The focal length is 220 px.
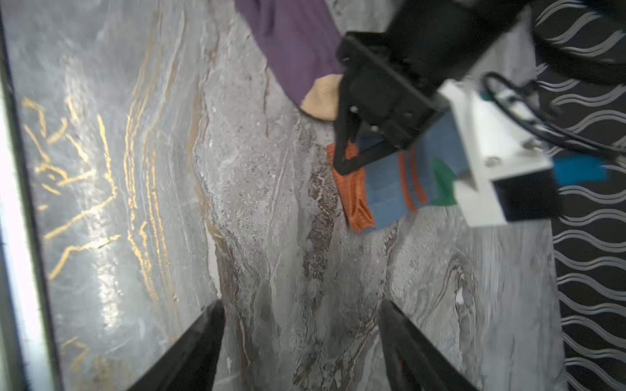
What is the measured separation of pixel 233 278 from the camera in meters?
0.178

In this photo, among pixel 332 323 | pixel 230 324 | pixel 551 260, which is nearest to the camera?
pixel 230 324

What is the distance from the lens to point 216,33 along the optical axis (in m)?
0.180

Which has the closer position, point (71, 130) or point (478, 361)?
point (71, 130)

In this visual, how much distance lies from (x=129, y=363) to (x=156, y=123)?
157mm

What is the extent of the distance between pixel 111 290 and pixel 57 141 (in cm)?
9.6

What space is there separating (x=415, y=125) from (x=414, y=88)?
1.7cm

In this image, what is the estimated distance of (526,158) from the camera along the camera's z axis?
0.117 m

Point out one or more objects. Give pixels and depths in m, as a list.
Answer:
- blue sock (385, 193): 0.236 m
- purple sock (297, 44): 0.207 m

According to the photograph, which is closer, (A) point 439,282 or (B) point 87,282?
(B) point 87,282

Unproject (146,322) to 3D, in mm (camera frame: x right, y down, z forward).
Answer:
(-109, 87, 153)

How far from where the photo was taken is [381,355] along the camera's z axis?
237 mm

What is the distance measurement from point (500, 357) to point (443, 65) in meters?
0.431

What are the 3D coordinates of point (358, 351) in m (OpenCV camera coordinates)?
(0.058, 0.156, 0.225)

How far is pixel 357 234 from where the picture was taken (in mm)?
230

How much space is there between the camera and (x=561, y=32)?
0.415 metres

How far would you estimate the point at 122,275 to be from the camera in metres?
0.149

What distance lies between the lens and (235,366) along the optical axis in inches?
6.91
